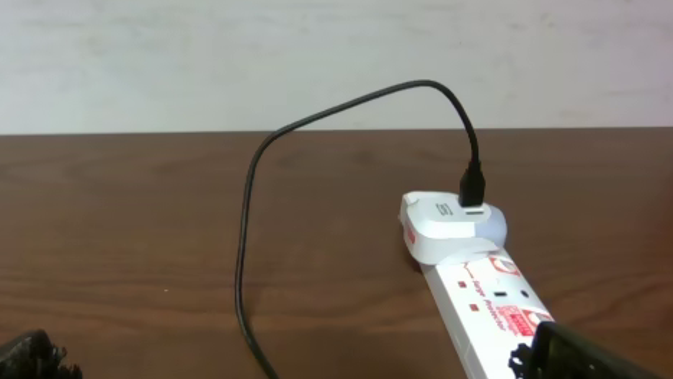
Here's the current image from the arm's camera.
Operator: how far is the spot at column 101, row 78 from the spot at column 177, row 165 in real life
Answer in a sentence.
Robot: The straight-line distance between the spot at column 177, row 165 and the spot at column 101, row 78 is 16.0 cm.
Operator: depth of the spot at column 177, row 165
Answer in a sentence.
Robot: The scene depth at the spot at column 177, row 165 is 51.8 cm.
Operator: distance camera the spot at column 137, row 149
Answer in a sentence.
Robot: The range from the camera to the spot at column 137, row 149 is 55.4 cm.
